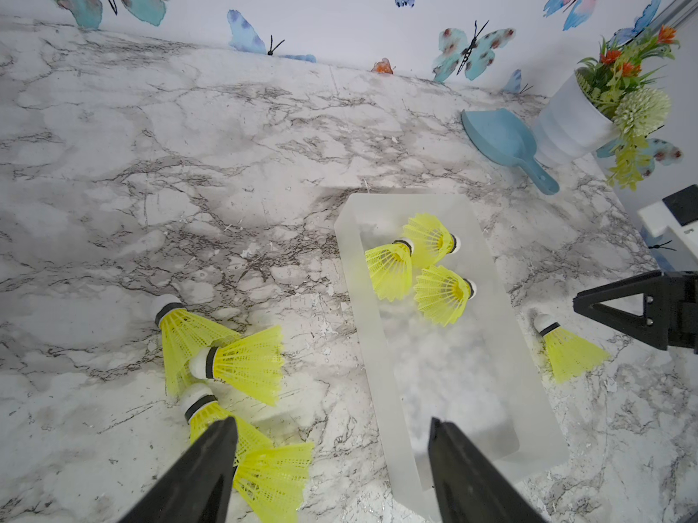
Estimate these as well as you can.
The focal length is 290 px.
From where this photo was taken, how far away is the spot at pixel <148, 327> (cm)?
I'd estimate 25.2 cm.
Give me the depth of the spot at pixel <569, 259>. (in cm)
Looks like 50.6 cm.
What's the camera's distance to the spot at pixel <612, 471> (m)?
Close to 0.377 m.
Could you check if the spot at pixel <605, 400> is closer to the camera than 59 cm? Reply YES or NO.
YES
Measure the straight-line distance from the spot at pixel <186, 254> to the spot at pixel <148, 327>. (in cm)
Best guess: 7.4 cm.
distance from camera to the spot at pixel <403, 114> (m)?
Looks like 0.500 m.
